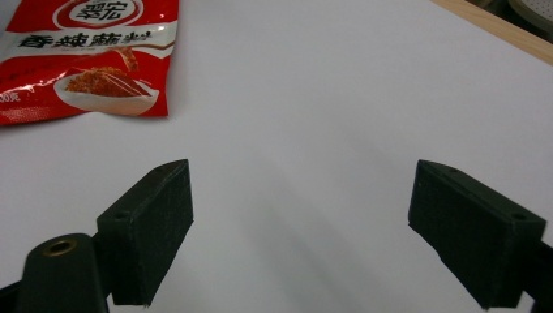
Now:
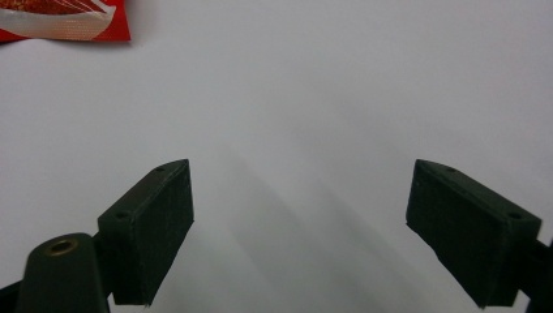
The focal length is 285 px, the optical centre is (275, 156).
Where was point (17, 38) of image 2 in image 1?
[81, 112]
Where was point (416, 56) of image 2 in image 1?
[398, 133]
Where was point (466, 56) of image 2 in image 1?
[440, 133]
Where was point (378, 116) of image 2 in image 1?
[363, 186]
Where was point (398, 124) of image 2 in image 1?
[378, 193]
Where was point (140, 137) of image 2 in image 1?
hidden
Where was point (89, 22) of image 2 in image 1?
[138, 103]
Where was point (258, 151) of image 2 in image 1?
[265, 214]
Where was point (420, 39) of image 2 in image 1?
[402, 117]
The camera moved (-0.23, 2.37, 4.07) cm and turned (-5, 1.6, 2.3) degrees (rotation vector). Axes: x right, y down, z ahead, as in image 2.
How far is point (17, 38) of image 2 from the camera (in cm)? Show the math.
Match in image 1: (81, 112)
Lens distortion: small
With the camera's turn undone = (81, 112) rotated by (5, -1.6, -2.3) degrees = (64, 93)
Parallax in y = 93 - 38 = 55 px
Pixels from centre = 93 - 156 = -63 px
Depth = (focal length · move down - pixels from centre · move ahead) / parallax = (285 · 2.37 - (-63) · 4.07) / 55 = (675.45 - (-256.41)) / 55 = 931.86 / 55 = 16.9 cm
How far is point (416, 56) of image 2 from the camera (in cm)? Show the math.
Match in image 1: (398, 133)
Lens distortion: small
With the camera's turn undone = (398, 133) rotated by (5, -1.6, -2.3) degrees = (389, 103)
Parallax in y = 103 - 56 = 47 px
Pixels from centre = 103 - 156 = -53 px
Depth = (focal length · move down - pixels from centre · move ahead) / parallax = (285 · 2.37 - (-53) · 4.07) / 47 = (675.45 - (-215.71)) / 47 = 891.16 / 47 = 19.0 cm
